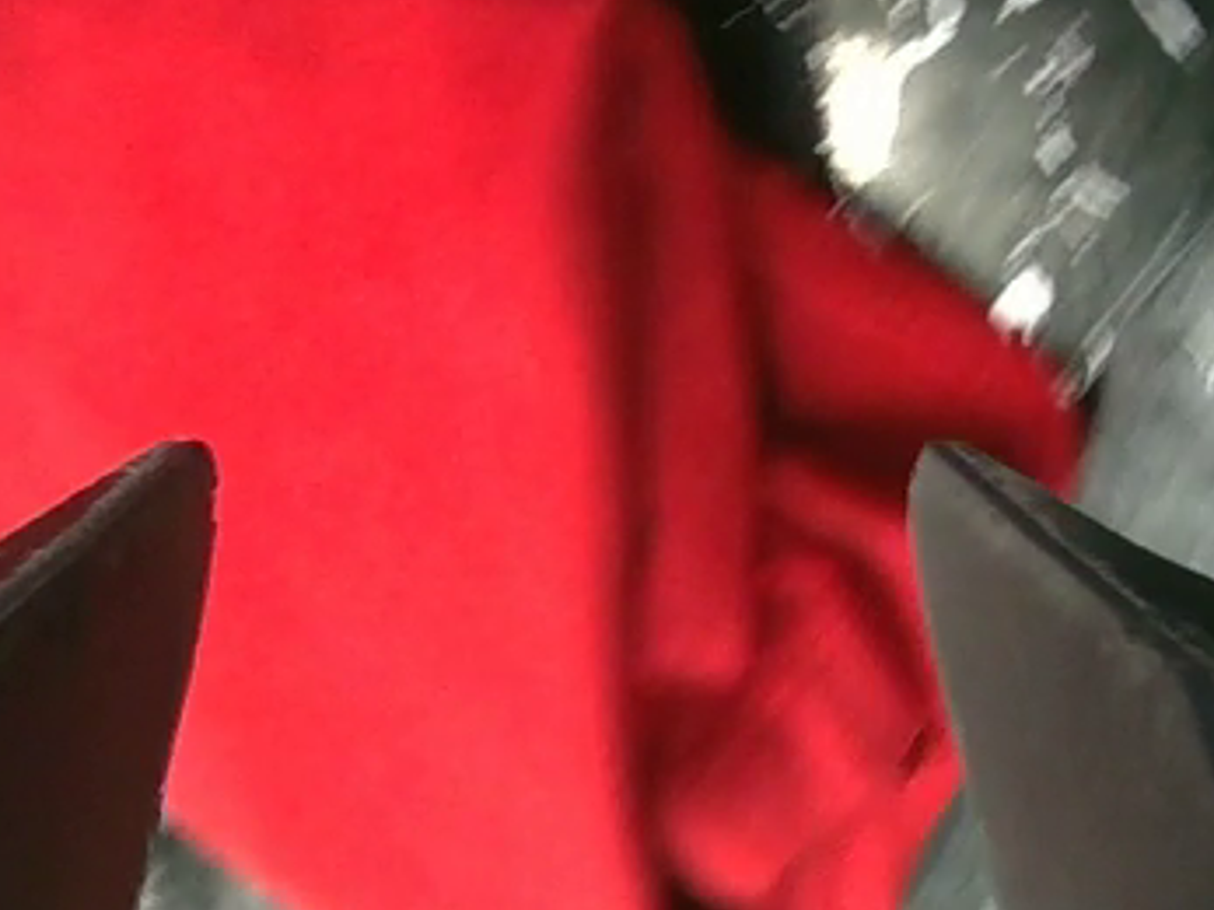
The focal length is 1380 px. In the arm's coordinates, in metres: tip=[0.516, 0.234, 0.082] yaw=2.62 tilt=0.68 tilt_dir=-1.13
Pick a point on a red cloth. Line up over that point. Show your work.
Red cloth: at (565, 400)
Where the gripper would land: (768, 285)
Offset right in the image ≈ -0.018 m
Offset up in the image ≈ -0.011 m
Image right, in the arm's axes = (cos(yaw), sin(yaw)) = (cos(2.62), sin(2.62)) = (-0.867, 0.498)
Image up, in the arm's axes = (-sin(yaw), cos(yaw)) = (-0.498, -0.867)
Move = offset right * image right + offset up * image up = -0.018 * (-0.867, 0.498) + (-0.011) * (-0.498, -0.867) = (0.021, 0.001) m
Goal = tip + move = (0.516, 0.234) + (0.021, 0.001) = (0.537, 0.235) m
Distance to move = sqrt(0.021^2 + 0.001^2) = 0.021 m
Already lined up (within 0.02 m)? 0.021 >= 0.02, so no
